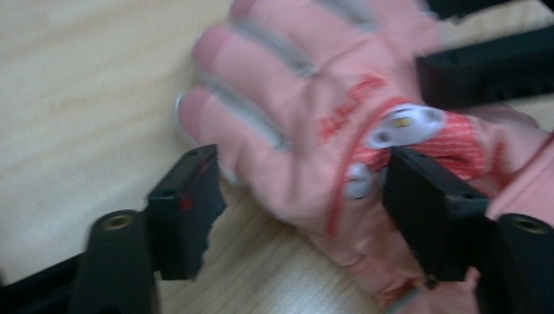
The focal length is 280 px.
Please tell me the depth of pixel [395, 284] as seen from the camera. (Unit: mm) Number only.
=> 119
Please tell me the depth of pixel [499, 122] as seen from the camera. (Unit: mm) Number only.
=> 93
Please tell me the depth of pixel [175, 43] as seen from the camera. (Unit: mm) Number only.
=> 169
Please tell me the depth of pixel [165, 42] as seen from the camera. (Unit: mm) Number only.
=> 168
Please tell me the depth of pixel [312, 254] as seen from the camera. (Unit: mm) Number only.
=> 144
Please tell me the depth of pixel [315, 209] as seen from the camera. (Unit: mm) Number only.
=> 102
